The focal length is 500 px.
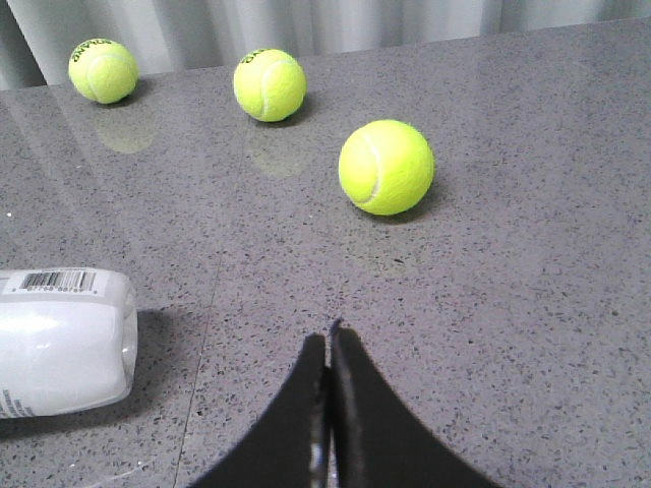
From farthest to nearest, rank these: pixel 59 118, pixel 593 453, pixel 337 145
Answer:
pixel 59 118 → pixel 337 145 → pixel 593 453

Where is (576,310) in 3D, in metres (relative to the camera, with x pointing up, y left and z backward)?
(-0.044, -0.141, -0.287)

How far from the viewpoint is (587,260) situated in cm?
31.5

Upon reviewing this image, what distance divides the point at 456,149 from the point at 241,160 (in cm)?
19.0

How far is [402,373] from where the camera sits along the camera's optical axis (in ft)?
0.87

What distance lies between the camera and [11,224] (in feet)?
1.35

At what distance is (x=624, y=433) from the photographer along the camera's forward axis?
0.757 feet

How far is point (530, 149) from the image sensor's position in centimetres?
41.7

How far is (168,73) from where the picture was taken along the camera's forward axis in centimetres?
63.5

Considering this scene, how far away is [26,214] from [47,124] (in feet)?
0.57

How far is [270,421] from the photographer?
0.08 m

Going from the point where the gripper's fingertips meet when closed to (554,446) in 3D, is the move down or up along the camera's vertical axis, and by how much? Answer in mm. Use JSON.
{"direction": "down", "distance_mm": 66}

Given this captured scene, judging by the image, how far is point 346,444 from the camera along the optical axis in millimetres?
79

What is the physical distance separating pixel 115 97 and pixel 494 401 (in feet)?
1.64

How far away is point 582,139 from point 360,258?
0.749 feet

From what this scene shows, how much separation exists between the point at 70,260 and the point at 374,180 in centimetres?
22.9

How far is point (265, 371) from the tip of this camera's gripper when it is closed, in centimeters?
16.9

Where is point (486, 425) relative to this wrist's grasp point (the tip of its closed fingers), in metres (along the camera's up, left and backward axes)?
(-0.060, -0.075, -0.123)

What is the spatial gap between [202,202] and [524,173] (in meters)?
0.26

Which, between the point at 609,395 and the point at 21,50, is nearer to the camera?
the point at 609,395

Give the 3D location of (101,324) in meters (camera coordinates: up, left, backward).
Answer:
(-0.041, 0.102, -0.225)

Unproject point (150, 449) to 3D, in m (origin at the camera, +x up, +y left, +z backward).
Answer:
(-0.107, 0.089, -0.249)

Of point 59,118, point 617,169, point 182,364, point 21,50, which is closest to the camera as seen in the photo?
point 182,364

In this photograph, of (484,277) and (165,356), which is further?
(484,277)

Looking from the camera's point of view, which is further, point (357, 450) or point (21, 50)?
point (21, 50)

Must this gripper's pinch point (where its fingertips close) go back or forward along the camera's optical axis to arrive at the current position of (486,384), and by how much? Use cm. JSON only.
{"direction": "forward", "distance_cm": 13.9}

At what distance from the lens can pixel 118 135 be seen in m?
0.52
